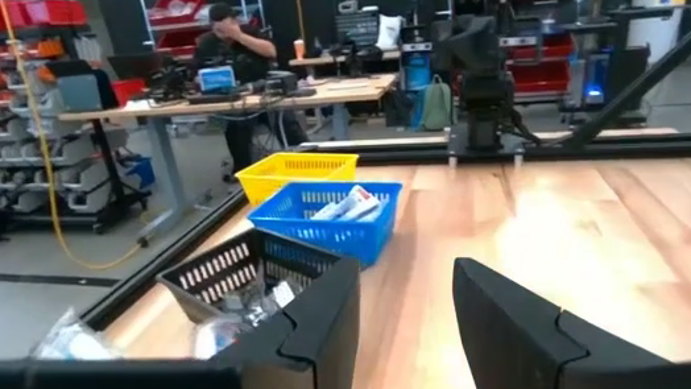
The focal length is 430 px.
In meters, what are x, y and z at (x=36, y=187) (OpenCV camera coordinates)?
(-2.090, -0.042, 2.994)

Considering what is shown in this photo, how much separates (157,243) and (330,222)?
2.623 metres

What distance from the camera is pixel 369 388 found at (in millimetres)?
303

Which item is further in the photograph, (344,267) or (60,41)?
(60,41)

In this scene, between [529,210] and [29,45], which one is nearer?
[529,210]

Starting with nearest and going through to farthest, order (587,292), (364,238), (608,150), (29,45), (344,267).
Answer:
(344,267)
(587,292)
(364,238)
(608,150)
(29,45)

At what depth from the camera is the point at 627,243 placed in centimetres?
43.3

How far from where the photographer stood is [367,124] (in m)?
3.625

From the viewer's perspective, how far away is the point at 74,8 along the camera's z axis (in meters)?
2.675

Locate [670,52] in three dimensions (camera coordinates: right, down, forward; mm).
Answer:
(479, -210, 601)

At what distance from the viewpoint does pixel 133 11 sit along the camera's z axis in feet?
15.170

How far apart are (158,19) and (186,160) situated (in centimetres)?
155.6

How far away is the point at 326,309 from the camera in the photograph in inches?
3.00

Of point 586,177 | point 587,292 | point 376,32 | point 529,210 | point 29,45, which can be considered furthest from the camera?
point 376,32

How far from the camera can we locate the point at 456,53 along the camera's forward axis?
0.508 m

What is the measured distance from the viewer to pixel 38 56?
2.550 m

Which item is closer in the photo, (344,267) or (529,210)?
(344,267)

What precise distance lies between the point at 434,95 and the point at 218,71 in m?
1.691

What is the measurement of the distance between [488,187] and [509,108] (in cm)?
15.2

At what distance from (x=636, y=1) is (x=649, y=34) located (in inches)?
11.50

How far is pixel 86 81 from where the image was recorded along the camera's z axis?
2.464 m

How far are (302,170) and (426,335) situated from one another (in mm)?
406

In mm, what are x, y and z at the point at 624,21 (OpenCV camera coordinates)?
(2050, -1270, 3027)
